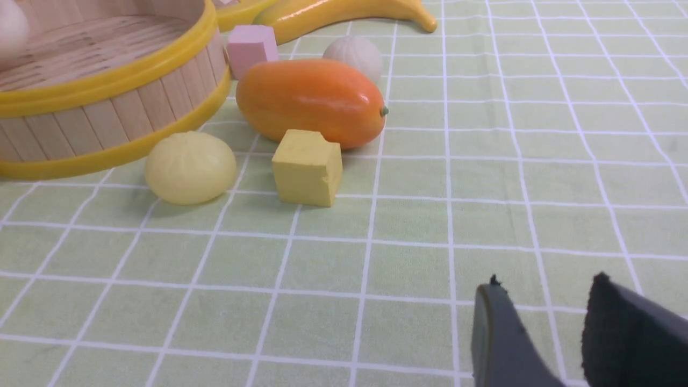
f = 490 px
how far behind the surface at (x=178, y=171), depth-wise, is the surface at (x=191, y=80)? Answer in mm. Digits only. 63
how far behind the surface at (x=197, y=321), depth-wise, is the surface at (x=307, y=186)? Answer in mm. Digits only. 43
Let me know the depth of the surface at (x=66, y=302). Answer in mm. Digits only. 279
